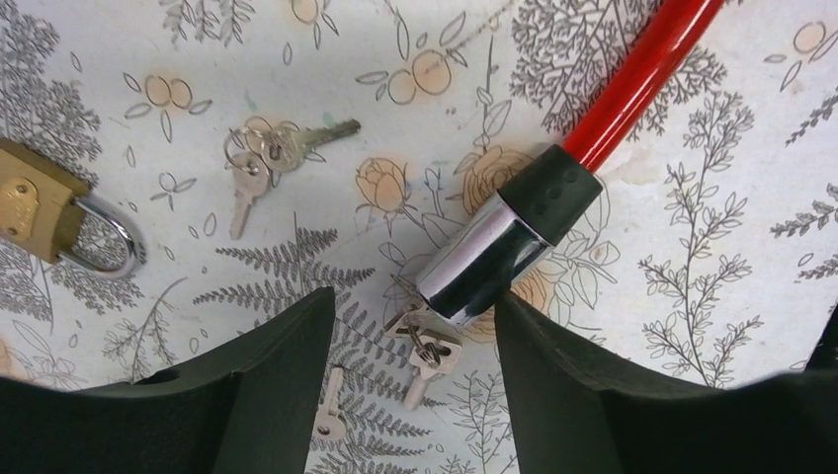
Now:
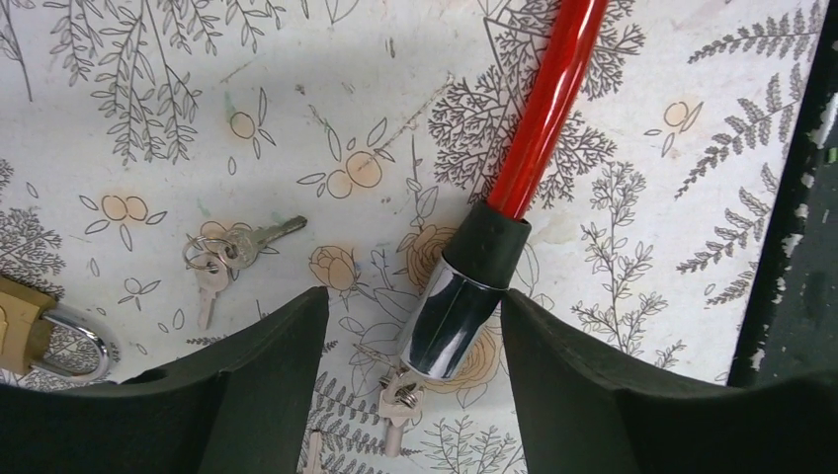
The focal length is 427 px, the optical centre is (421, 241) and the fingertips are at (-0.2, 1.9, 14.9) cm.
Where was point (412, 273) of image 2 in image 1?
[467, 199]
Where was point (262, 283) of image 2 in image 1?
[303, 194]
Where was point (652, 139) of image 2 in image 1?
[773, 67]
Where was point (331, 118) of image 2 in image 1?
[403, 8]
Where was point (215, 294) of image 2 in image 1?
[252, 200]
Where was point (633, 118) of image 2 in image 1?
[755, 38]
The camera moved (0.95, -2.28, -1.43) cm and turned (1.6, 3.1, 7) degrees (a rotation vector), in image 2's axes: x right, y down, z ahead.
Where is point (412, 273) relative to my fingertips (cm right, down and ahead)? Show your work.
Match in image 1: (467, 199)
Lens distortion: small
Without the rotation = (467, 199) rotated by (-1.6, -3.1, -7) degrees = (439, 207)
Parallax in y = 207 - 273 = -66 px
Pixels from centre = 207 - 241 = -34 px
Depth = (focal length * move down - pixels from centre * move ahead) / parallax = (427 * (-2.28) - (-34) * (-1.43)) / (-66) = (-973.56 - 48.62) / (-66) = -1022.18 / (-66) = 15.5 cm
Right of the camera = (x - centre x) * depth / focal length = (412 - 421) * 15.5 / 427 = -0.3 cm
Down from the camera = (y - centre y) * depth / focal length = (273 - 241) * 15.5 / 427 = 1.2 cm
From the fingertips = (right, down, depth) - fingertips = (-0.3, 1.2, 15.5) - (-0.2, 1.9, 14.9) = (-0.1, -0.7, 0.6) cm
Between the fingers? maybe
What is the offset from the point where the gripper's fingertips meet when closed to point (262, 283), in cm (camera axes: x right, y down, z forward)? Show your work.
Match in image 1: (303, 194)
Lens distortion: small
Without the rotation = (303, 194) rotated by (-1.6, -3.1, -7) degrees = (274, 222)
Parallax in y = 222 - 283 = -61 px
Pixels from centre = 222 - 241 = -19 px
Depth = (focal length * move down - pixels from centre * move ahead) / parallax = (427 * (-2.28) - (-19) * (-1.43)) / (-61) = (-973.56 - 27.17) / (-61) = -1000.73 / (-61) = 16.4 cm
Right of the camera = (x - centre x) * depth / focal length = (262 - 421) * 16.4 / 427 = -6.1 cm
Down from the camera = (y - centre y) * depth / focal length = (283 - 241) * 16.4 / 427 = 1.6 cm
From the fingertips = (right, down, depth) - fingertips = (-6.1, 1.6, 16.4) - (-0.2, 1.9, 14.9) = (-5.9, -0.3, 1.5) cm
Between the fingers? no
